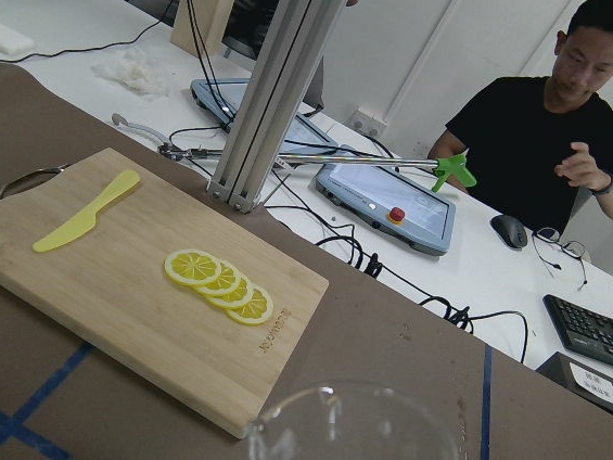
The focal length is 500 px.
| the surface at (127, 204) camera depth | 22.5 in. |
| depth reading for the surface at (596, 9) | 47.0 in. |
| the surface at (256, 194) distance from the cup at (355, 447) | 17.5 in. |
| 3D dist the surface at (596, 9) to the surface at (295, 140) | 31.0 in. |
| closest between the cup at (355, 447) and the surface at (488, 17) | The cup at (355, 447). |
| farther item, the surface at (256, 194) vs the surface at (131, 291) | The surface at (256, 194). |
